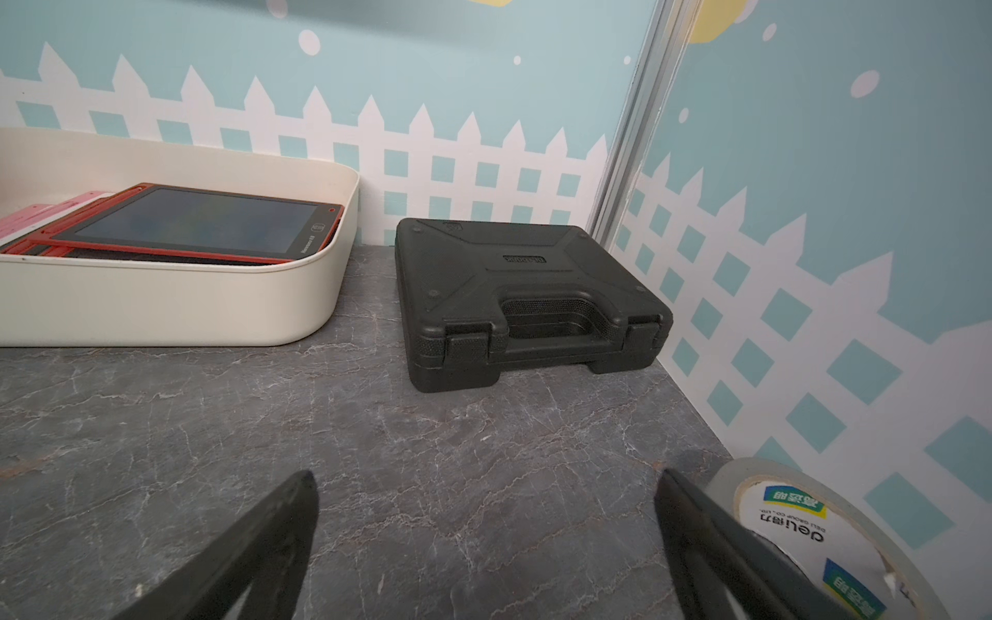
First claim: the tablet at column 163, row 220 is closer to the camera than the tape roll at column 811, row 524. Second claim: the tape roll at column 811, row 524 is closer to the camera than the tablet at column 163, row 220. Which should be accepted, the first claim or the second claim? The second claim.
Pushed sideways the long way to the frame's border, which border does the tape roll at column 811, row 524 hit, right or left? Left.
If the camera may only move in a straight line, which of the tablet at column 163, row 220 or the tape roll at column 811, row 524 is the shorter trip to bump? The tape roll.
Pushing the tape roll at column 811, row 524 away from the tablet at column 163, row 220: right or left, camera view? Right.
